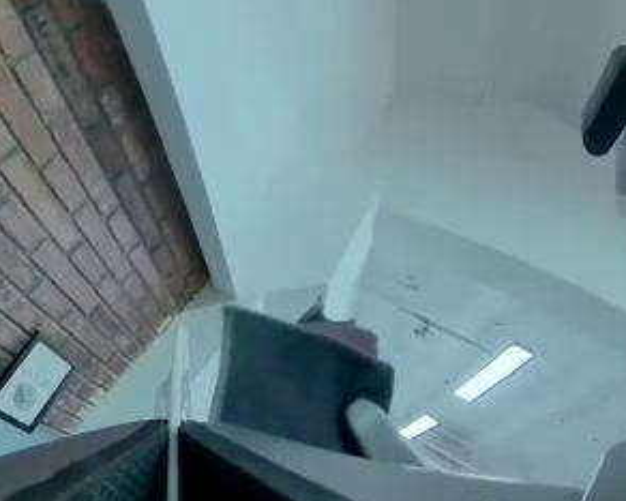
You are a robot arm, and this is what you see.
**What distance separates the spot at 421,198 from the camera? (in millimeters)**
The spot at 421,198 sits 1536 mm from the camera.

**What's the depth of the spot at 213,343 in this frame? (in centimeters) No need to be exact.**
The estimated depth of the spot at 213,343 from the camera is 94 cm.

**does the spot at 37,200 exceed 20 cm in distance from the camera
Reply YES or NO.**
YES.

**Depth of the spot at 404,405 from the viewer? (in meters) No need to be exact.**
From where the picture was taken, the spot at 404,405 is about 5.03 m away.

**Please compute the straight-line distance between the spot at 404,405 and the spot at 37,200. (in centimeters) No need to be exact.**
In the real scene, the spot at 404,405 and the spot at 37,200 are separated by 556 cm, point to point.

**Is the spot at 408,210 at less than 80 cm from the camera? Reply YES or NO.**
NO.

